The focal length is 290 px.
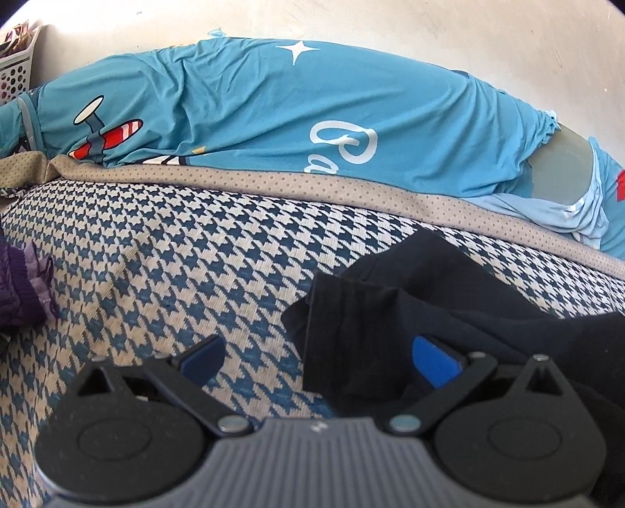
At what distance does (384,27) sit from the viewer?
28.6 cm

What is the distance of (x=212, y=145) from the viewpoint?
31.5 centimetres

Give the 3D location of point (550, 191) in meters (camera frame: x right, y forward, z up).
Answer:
(0.318, 0.297, 0.108)

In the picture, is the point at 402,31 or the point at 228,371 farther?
the point at 402,31

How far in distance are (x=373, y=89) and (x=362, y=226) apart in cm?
16.0

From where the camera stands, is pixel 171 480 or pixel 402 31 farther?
pixel 402 31

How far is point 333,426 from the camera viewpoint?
0.061 m

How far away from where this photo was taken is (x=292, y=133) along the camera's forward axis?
0.307 meters

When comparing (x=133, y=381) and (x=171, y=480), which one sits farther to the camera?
(x=133, y=381)

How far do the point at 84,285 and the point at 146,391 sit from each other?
0.613ft

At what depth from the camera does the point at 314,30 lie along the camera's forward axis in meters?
0.300

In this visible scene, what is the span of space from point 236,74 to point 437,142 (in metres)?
0.248

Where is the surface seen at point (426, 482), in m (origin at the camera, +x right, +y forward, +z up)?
(0.021, 0.043, -0.042)

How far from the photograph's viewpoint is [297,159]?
314 mm

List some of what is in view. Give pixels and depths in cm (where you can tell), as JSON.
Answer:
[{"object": "long blue aeroplane-print bolster", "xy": [273, 113], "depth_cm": 29.9}, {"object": "crumpled black cloth garment", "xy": [410, 312]}, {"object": "blue-and-white houndstooth bed cover", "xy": [164, 250], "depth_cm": 23.3}]

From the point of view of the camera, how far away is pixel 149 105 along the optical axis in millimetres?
294

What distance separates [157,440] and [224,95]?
1.155 ft

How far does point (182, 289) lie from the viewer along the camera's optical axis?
0.207 meters
